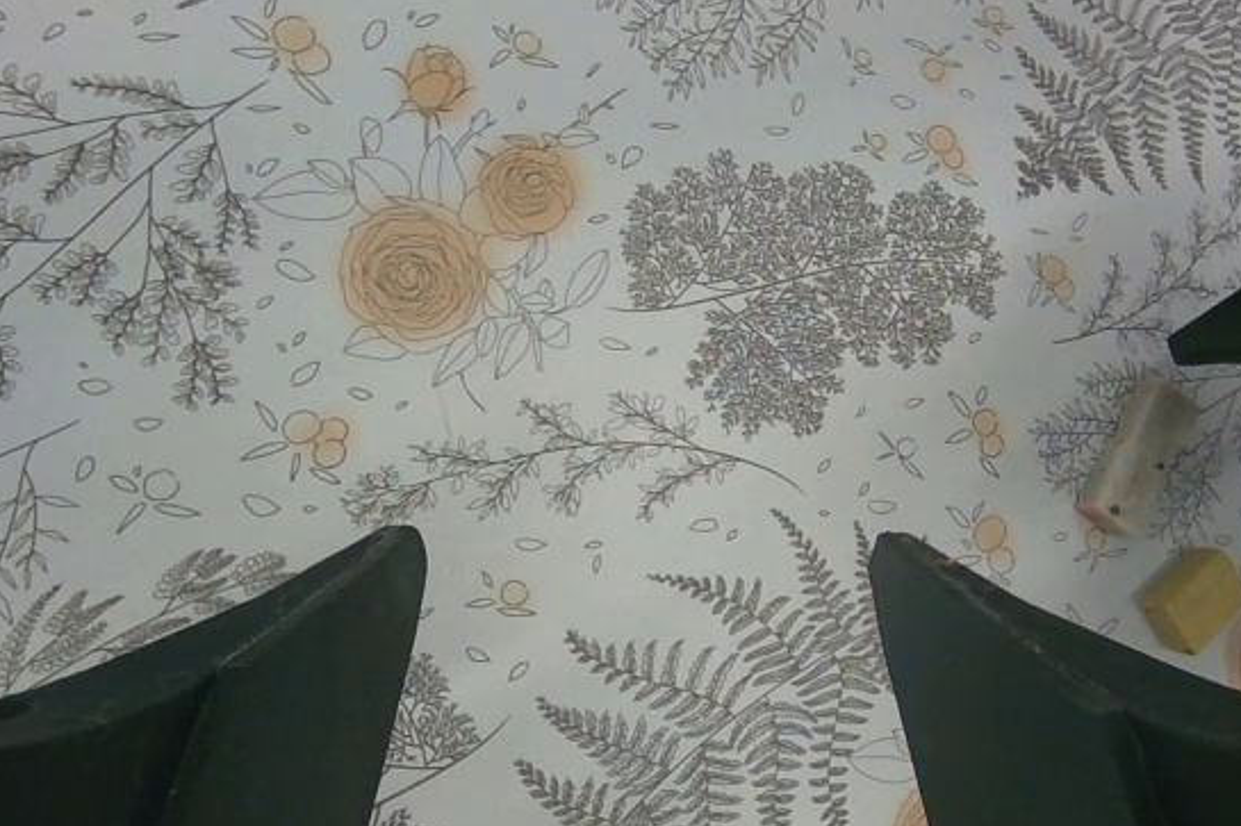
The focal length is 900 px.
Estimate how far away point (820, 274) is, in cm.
28.1
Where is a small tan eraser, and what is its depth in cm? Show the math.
Location: (1201, 592)
Edge pixels: (1156, 637), (1230, 563)
Apparent size = √((1230 − 1156)² + (637 − 563)²) = 105 px
Actual size ≈ 3.6 cm
Distance from the camera = focal length × actual size / apparent size = 900 × 3.6 / 105 = 30.9 cm
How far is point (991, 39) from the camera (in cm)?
30.6
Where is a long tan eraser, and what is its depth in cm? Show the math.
Location: (1119, 492)
Edge pixels: (1110, 443), (1167, 471)
Apparent size = √((1167 − 1110)² + (471 − 443)²) = 64 px
Actual size ≈ 2.2 cm
Distance from the camera = focal length × actual size / apparent size = 900 × 2.2 / 64 = 30.9 cm
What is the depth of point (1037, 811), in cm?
8.7
